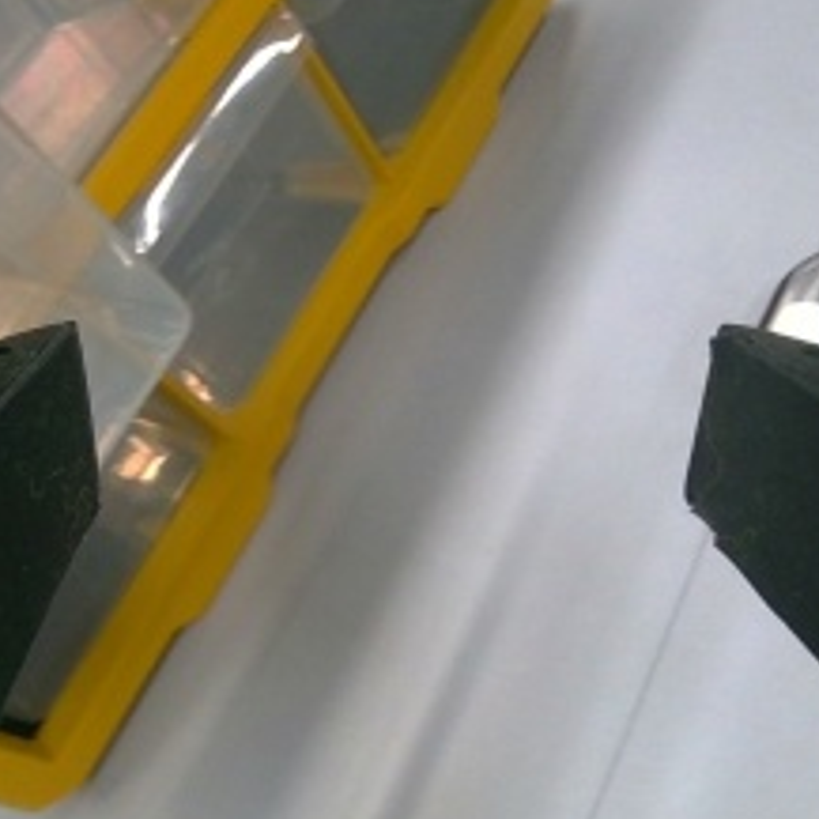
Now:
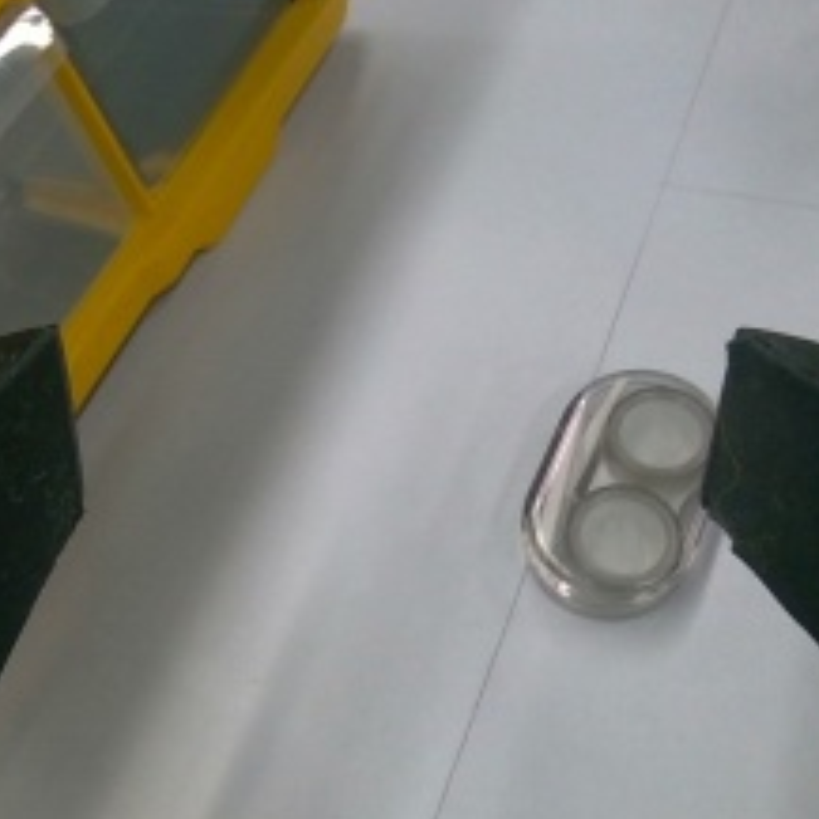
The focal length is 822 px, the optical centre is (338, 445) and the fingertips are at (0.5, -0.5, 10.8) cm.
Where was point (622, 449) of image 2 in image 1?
out of view
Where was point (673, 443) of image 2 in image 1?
out of view
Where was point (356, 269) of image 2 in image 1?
[573, 204]
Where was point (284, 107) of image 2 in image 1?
[503, 76]
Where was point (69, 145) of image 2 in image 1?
[320, 131]
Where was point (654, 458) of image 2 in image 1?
out of view
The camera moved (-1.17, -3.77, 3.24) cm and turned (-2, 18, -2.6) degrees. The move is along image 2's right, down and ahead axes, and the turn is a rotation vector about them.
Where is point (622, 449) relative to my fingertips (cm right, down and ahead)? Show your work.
Same point in image 1: out of view, so can't triangulate
Depth ≈ 20.4 cm
Right of the camera = (x - centre x) × depth / focal length = (622 - 338) × 20.4 / 822 = 7.0 cm
Down from the camera = (y - centre y) × depth / focal length = (449 - 445) × 20.4 / 822 = 0.1 cm
Offset = (right, down, depth) - fingertips = (7.0, 0.1, 20.4) - (0.5, -0.5, 10.8) = (6.5, 0.6, 9.6) cm
Between the fingers? no
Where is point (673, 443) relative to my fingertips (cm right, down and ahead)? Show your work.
Same point in image 1: out of view, so can't triangulate
Depth ≈ 20.3 cm
Right of the camera = (x - centre x) × depth / focal length = (673 - 338) × 20.3 / 822 = 8.3 cm
Down from the camera = (y - centre y) × depth / focal length = (443 - 445) × 20.3 / 822 = 0.0 cm
Offset = (right, down, depth) - fingertips = (8.3, 0.0, 20.3) - (0.5, -0.5, 10.8) = (7.8, 0.5, 9.5) cm
Between the fingers? no
